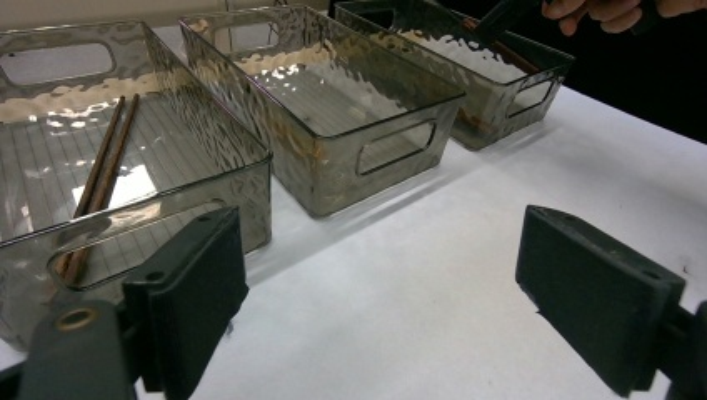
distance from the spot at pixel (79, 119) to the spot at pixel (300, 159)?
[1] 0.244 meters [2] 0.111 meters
1
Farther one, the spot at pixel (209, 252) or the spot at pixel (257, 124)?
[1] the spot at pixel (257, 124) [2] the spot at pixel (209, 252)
1
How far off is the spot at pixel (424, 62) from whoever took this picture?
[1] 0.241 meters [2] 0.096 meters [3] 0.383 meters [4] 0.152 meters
3
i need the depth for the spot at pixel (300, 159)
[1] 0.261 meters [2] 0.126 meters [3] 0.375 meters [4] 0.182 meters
1
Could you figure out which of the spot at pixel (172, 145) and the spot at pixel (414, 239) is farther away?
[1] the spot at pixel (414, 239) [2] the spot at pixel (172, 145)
2
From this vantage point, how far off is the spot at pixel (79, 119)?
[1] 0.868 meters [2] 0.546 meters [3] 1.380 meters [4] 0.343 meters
4
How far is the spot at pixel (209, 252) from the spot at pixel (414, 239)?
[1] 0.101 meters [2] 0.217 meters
2
